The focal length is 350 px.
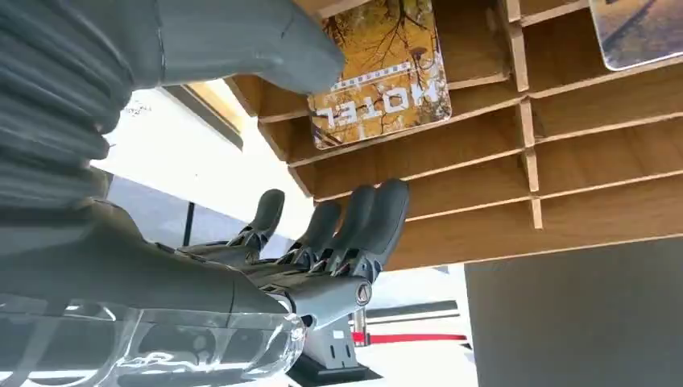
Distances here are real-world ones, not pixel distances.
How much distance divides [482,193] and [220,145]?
0.662 ft

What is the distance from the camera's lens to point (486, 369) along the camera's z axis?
0.239 m

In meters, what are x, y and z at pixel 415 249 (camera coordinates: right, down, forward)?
(0.044, 0.032, 0.208)

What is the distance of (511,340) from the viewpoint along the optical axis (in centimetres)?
24.1

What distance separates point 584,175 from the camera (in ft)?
0.503

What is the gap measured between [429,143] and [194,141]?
189mm

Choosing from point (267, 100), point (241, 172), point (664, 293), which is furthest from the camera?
point (241, 172)

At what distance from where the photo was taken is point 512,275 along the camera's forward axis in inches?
10.37

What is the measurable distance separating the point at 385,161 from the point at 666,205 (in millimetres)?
129

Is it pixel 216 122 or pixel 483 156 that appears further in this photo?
pixel 216 122

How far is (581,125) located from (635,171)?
0.036 metres

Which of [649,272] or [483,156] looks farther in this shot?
[649,272]

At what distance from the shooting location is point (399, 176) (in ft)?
0.562

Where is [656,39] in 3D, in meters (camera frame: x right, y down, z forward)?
(0.072, -0.036, 0.080)

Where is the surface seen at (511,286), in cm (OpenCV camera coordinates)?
(12.7, 6.8, 26.0)

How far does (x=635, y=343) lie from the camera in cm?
20.8

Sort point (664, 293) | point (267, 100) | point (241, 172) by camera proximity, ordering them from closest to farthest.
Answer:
1. point (267, 100)
2. point (664, 293)
3. point (241, 172)

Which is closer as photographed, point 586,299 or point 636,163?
point 636,163

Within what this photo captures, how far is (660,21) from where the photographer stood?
80 millimetres

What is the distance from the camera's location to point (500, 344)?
0.243m

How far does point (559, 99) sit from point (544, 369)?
17.7 centimetres

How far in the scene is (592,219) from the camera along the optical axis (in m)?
0.169

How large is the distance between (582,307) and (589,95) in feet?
0.525
